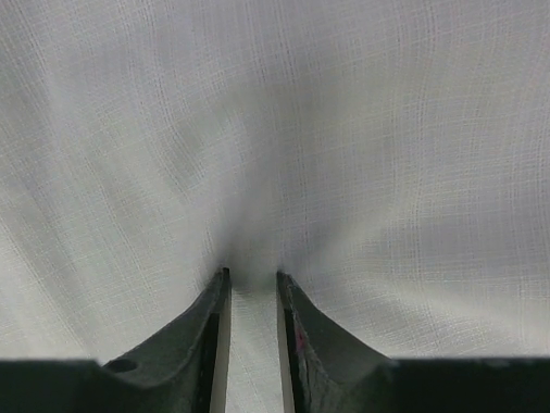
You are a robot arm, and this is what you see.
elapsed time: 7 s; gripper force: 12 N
Assess if the surface at [332, 387] is at a larger distance from the camera than the surface at [263, 236].
Answer: No.
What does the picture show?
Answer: It shows a dark two-fingered gripper in front of a pale, softly creased cloth.
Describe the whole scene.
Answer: A pale grey woven fabric fills the view, with soft folds and shadows across it. Two dark gripper fingers reach in from the bottom edge, with a gap between their tips.
Let me know the depth of the point near [261, 94]. In cm, please. Tell me briefly.
Answer: 13.4 cm from the camera.
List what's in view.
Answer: A pale woven cloth and two dark gripper fingers.
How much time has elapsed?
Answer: 7 s
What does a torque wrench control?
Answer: How tightly a fastener is turned
